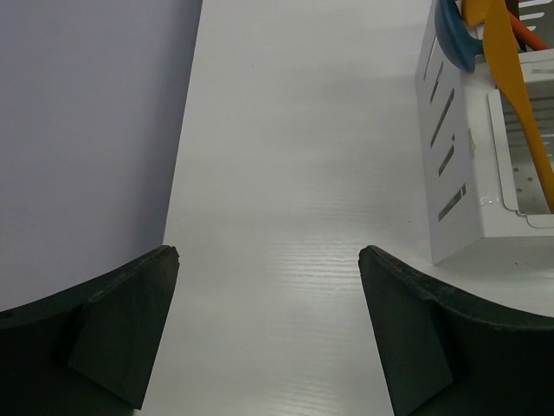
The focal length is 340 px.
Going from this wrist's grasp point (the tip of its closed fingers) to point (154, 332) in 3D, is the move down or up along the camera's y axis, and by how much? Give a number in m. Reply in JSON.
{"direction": "down", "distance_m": 0.028}

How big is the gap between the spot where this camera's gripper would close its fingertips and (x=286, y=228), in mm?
175

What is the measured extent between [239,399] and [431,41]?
1.109 ft

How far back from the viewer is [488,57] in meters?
0.171

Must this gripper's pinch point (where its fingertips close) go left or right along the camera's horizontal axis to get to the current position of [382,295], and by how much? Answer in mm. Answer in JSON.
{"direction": "right", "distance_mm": 42}

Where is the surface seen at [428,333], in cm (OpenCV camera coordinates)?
(3.6, 2.9, 8.1)

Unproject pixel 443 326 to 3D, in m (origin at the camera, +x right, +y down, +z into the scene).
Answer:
(0.036, 0.025, 0.074)

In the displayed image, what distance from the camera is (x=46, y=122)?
25.7 centimetres

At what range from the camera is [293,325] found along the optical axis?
0.300 meters

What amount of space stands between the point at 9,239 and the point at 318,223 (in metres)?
0.240

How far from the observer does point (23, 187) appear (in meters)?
0.242

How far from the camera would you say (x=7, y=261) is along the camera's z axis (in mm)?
230

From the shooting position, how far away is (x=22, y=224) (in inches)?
9.47

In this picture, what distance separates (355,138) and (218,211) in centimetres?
15.5

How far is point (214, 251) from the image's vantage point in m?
0.334

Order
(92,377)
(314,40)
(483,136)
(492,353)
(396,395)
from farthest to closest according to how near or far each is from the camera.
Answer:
(314,40), (483,136), (396,395), (92,377), (492,353)

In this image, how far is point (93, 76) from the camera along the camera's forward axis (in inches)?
11.68

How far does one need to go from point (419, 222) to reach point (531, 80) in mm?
144

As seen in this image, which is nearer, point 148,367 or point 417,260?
point 148,367

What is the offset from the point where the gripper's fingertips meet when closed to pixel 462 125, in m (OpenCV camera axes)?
(0.110, -0.066, 0.042)

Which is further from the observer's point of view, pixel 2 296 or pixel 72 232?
pixel 72 232

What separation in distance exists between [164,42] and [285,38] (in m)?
0.144

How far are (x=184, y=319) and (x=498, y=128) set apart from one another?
0.292 metres

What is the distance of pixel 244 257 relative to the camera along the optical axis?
0.326m

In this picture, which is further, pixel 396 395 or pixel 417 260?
pixel 417 260

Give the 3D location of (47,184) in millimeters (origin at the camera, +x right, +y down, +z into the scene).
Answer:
(-178, -22, 257)

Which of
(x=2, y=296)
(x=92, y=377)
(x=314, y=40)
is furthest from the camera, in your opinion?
(x=314, y=40)
